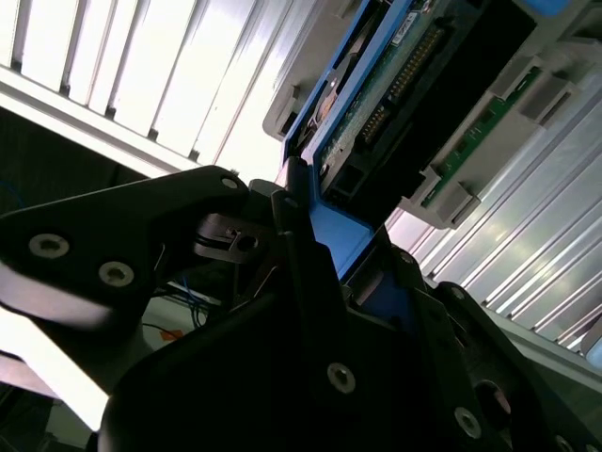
point (197, 96) camera distance	31.8cm
point (308, 330) camera distance	7.1cm
point (112, 139) camera distance	34.1cm
point (447, 365) camera distance	7.8cm
point (29, 287) camera distance	6.3cm
point (190, 64) camera distance	30.5cm
